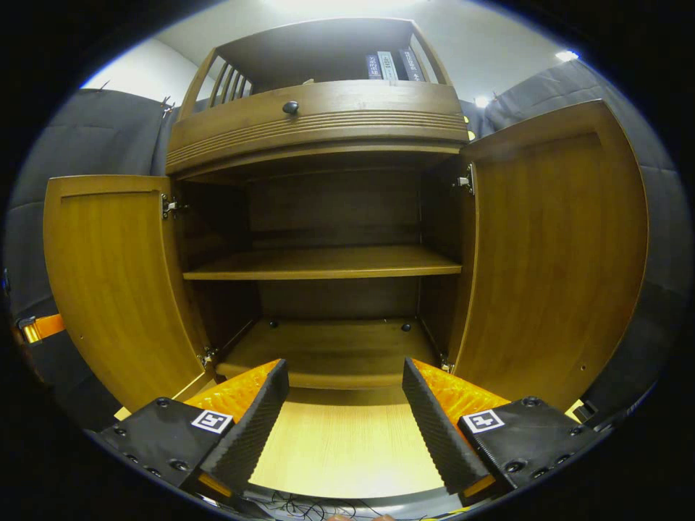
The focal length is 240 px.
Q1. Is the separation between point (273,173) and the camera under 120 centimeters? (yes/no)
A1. yes

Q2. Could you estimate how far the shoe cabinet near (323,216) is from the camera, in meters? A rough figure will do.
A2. 0.66 meters

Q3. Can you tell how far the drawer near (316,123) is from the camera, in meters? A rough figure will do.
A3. 0.30 meters

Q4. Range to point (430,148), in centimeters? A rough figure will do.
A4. 31 centimeters

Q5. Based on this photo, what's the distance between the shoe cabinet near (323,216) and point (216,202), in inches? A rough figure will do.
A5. 12 inches

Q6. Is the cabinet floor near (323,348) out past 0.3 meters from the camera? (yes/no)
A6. yes

